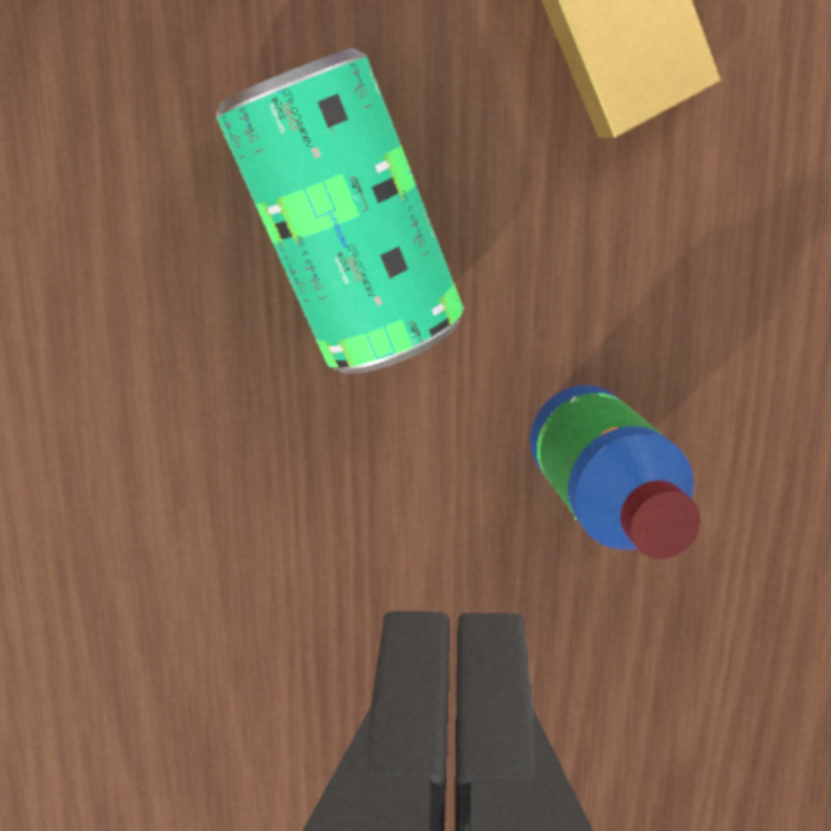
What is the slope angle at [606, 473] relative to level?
Approximately 57 degrees.

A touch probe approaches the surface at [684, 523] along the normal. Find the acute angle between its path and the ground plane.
Approximately 90 degrees.

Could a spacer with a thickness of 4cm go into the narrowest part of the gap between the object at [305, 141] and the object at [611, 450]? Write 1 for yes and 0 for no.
1

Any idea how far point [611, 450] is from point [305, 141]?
Approximately 18cm.

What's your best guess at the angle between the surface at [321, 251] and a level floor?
Approximately 28 degrees.

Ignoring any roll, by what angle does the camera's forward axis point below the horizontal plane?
Approximately 71 degrees.

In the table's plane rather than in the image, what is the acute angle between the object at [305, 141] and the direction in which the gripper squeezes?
Approximately 68 degrees.

